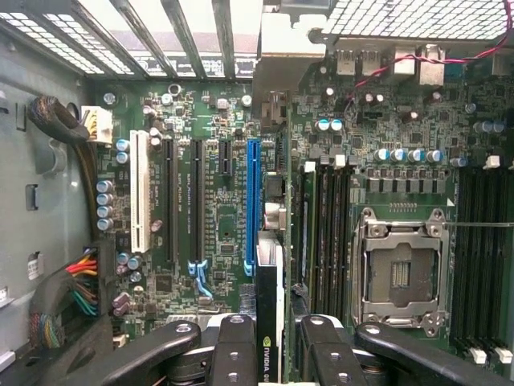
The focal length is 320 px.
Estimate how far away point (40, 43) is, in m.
0.17
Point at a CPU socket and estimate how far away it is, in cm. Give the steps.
Pixel: (400, 256)
Opposite edges: (351, 271), (447, 273)
Size in the image = √((447 − 351)² + (273 − 271)²) = 96 px
True size ≈ 7.7 cm
Distance from the camera = focal length × true size ÷ size in the image = 320 × 7.7 ÷ 96 = 25.7 cm
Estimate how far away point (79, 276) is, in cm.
20.1
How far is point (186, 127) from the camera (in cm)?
23.3
